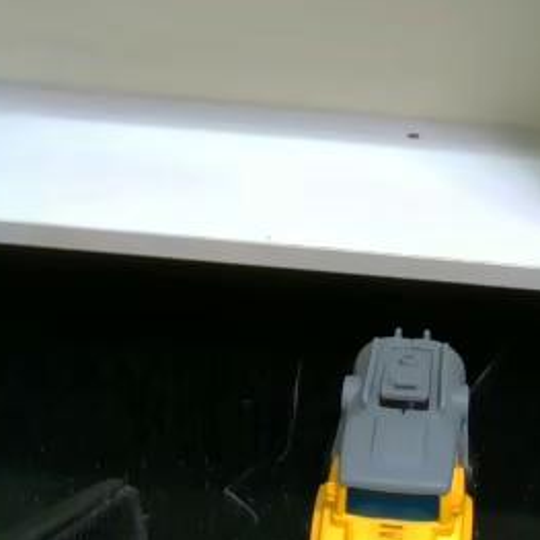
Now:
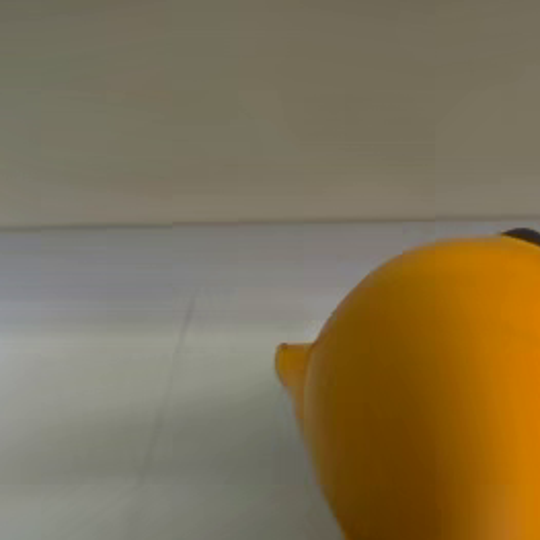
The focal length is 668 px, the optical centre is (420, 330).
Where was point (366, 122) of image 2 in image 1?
[152, 10]
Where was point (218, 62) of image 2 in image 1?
out of view
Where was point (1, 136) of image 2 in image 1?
out of view
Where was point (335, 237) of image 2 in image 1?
[130, 98]
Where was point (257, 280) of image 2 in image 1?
[64, 105]
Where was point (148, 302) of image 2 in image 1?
out of view
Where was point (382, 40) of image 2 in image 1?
out of view
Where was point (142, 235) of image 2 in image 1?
out of view
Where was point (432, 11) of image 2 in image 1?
out of view
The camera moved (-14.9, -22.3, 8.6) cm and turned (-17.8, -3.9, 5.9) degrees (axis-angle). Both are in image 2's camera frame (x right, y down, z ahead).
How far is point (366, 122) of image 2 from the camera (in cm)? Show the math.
In image 1: (152, 10)
Lens distortion: small
Without the rotation = (152, 10) rotated by (17.8, 3.9, -5.9) degrees = (101, -248)
Disparity in y = -248 - 122 = -370 px
Pixels from centre = -248 - 330 = -578 px
Depth = (focal length * move down - pixels from centre * move ahead) / disparity = (668 * (-22.3) - (-578) * 8.6) / (-370) = (-14896.4 - (-4970.8)) / (-370) = -9925.6 / (-370) = 26.8 cm
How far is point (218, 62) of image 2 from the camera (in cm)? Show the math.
In image 1: out of view, so can't triangulate
Estimated depth: about 24.8 cm
